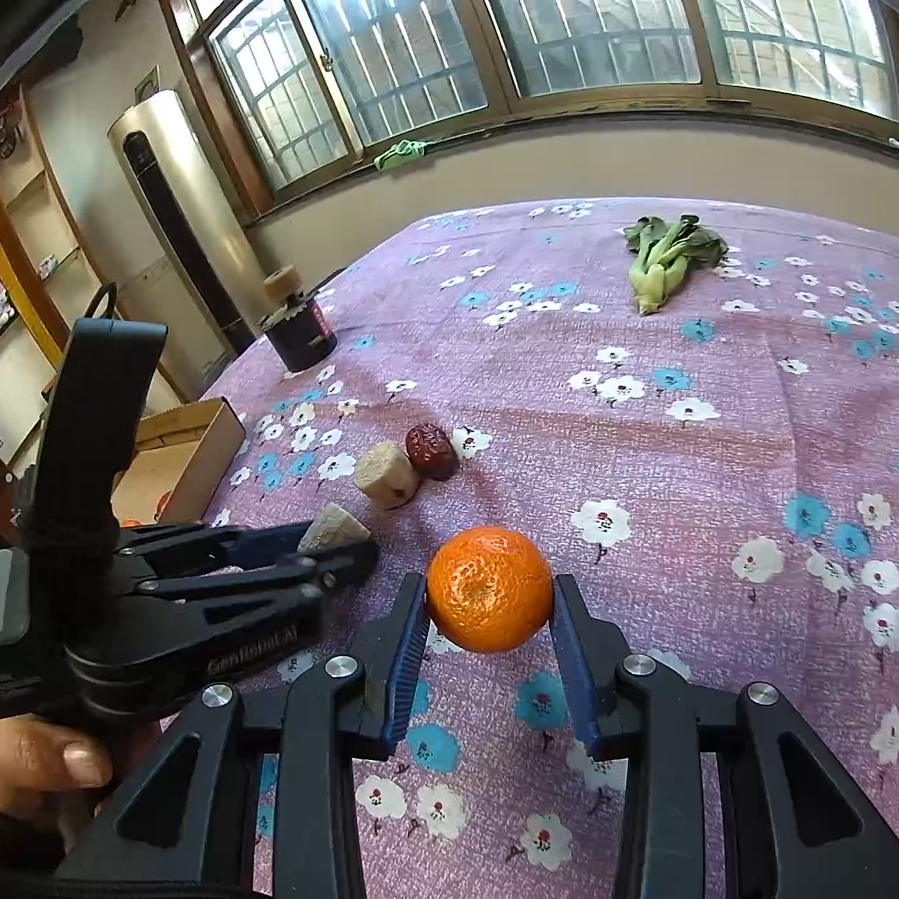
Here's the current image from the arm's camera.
Q1. Suppose the image is mirrored across its horizontal midline. Is the purple flowered cloth located at <776, 476> then left or right of centre?
(A) left
(B) right
A1. (B) right

Q2. Would someone who claims the purple flowered cloth located at <776, 476> lies left of the image centre be mistaken?
(A) yes
(B) no
A2. (A) yes

